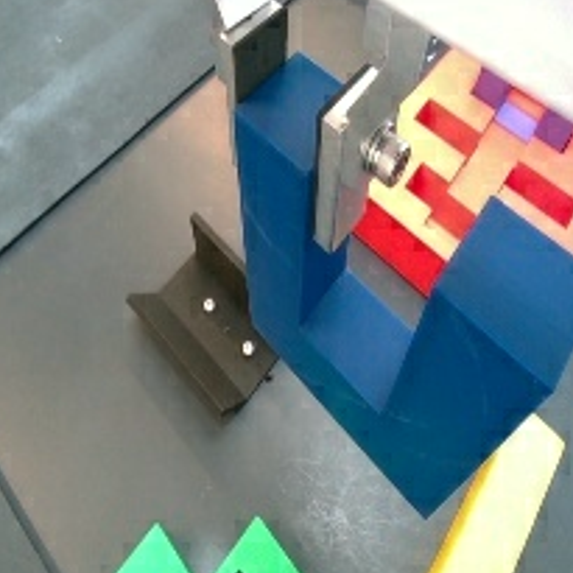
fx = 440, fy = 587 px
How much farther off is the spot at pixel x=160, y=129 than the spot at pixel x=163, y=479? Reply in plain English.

Something like 6.1 in.

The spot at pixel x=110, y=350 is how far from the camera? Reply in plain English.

The camera is 15.8 in from the spot at pixel x=110, y=350.

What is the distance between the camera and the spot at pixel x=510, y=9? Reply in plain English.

That's 2.4 in.

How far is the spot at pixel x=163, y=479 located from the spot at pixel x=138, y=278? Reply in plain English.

roughly 6.1 in

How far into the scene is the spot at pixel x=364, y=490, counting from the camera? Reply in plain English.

Maybe 14.3 in.

